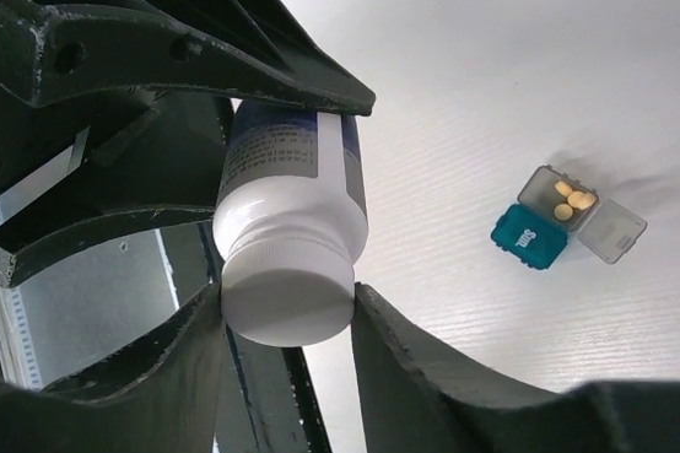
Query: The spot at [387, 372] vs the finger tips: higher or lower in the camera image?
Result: In the camera image, the spot at [387, 372] appears lower than the finger tips.
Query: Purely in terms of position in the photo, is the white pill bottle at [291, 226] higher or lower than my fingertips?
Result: In the photo, the white pill bottle at [291, 226] appears higher than the fingertips.
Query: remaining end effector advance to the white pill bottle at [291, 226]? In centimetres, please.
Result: Roughly 0.8 cm.
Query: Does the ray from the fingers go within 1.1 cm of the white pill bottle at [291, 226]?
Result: No
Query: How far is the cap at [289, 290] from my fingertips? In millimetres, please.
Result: Around 18 mm, I'd say.
